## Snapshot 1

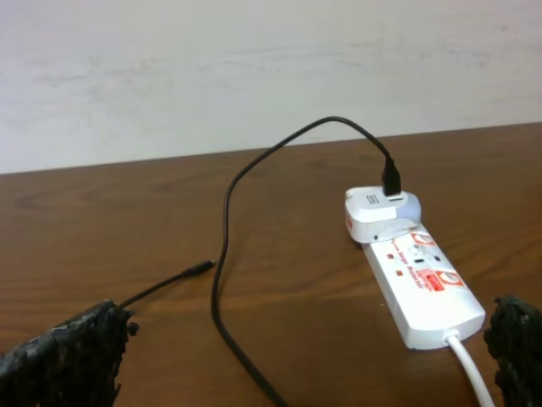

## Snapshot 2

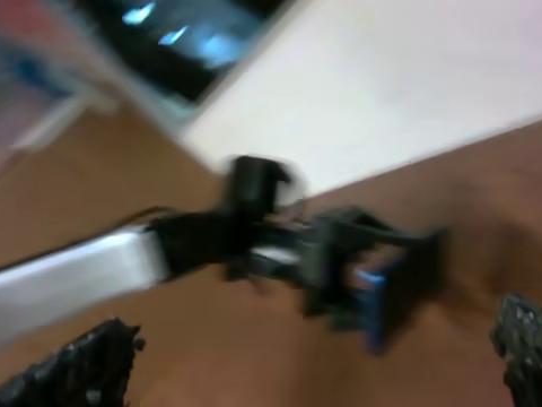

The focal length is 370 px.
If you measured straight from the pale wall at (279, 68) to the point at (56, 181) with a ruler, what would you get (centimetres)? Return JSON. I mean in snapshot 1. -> {"answer_cm": 37.6}
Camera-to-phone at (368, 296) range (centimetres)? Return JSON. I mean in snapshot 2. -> {"answer_cm": 26.4}
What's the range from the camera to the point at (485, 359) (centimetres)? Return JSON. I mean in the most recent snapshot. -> {"answer_cm": 35.5}
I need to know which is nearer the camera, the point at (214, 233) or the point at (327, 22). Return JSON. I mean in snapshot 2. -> {"answer": "point at (214, 233)"}
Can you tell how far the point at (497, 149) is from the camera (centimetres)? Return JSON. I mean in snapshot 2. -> {"answer_cm": 53.1}
